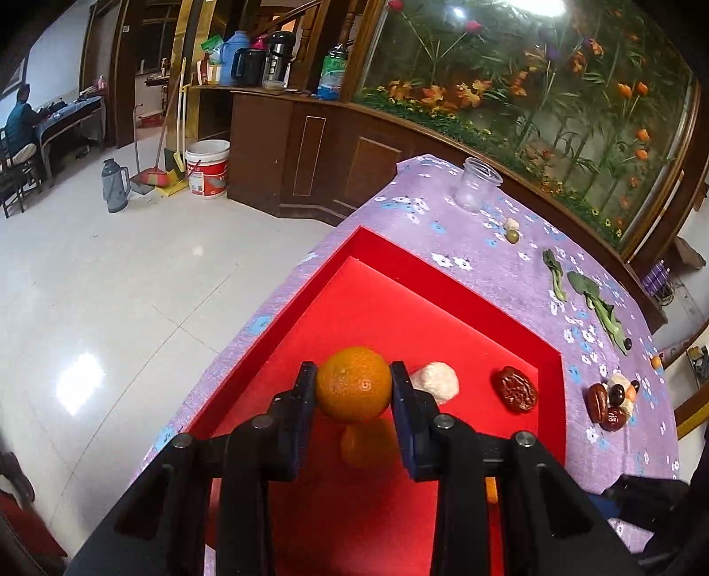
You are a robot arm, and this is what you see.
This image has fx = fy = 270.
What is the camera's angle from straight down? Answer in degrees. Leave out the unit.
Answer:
45
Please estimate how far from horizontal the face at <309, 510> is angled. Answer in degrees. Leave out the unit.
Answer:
4
